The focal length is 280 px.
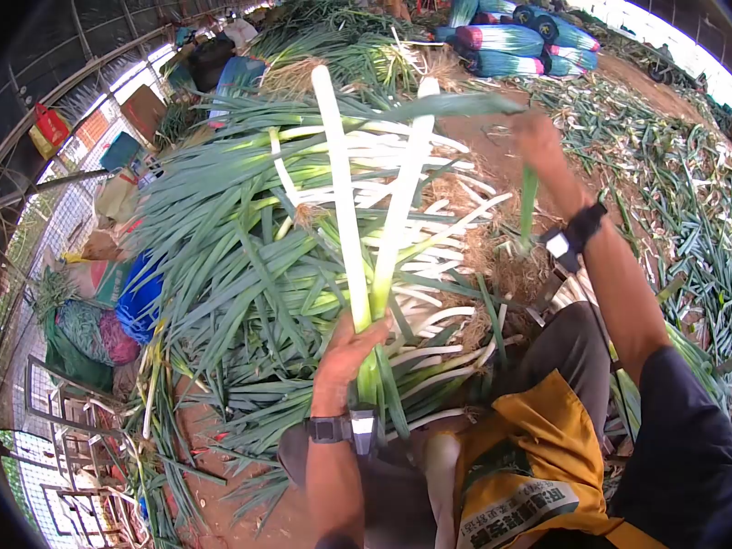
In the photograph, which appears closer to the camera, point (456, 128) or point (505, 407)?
point (505, 407)

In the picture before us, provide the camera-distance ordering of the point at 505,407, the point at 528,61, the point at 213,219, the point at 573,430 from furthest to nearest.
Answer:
the point at 528,61, the point at 213,219, the point at 505,407, the point at 573,430

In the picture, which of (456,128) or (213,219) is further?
(456,128)

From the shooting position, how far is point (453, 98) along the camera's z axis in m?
0.273

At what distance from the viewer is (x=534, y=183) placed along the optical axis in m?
0.390

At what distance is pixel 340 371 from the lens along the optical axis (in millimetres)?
330

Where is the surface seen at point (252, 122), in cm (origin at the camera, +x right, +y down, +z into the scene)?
(-32.1, -42.0, 65.6)

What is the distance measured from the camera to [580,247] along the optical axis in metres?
0.283

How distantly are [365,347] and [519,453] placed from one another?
1.111 ft

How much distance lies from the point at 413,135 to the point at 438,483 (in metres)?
0.795

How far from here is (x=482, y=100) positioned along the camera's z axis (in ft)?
0.932

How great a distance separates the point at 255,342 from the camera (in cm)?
76.1

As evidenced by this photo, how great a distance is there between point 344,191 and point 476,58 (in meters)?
2.080

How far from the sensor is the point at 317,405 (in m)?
0.325

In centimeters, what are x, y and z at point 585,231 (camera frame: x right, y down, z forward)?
(26.9, -5.4, 26.8)

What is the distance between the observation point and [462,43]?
56.84 inches

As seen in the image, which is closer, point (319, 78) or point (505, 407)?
point (319, 78)

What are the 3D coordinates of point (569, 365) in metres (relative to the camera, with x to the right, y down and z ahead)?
(0.335, 0.152, 0.360)

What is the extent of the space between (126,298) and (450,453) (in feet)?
4.354

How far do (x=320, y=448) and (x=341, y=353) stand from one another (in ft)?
0.434

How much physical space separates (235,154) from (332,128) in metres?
0.526

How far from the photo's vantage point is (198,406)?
88.2 cm

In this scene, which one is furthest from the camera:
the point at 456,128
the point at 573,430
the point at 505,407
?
the point at 456,128
